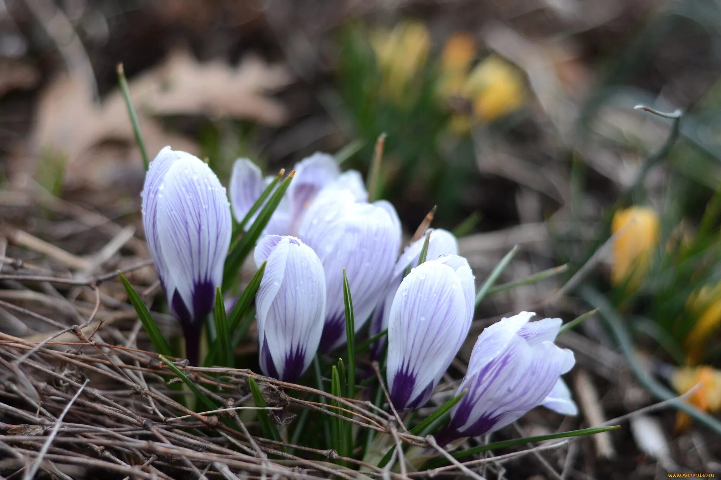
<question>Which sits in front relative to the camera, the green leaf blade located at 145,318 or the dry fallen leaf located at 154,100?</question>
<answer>Looks like the green leaf blade.</answer>
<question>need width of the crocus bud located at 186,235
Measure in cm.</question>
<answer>About 1.9 centimeters, judging by the image.</answer>
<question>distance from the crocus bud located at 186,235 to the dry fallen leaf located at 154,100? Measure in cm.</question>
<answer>Somewhere around 17.9 centimeters.</answer>
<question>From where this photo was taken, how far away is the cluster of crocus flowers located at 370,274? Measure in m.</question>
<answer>It's 0.182 meters away.</answer>
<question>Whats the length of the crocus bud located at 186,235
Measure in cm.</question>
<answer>4.9 centimeters, roughly.</answer>
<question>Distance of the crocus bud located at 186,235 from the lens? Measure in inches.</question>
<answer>Approximately 7.0 inches.</answer>
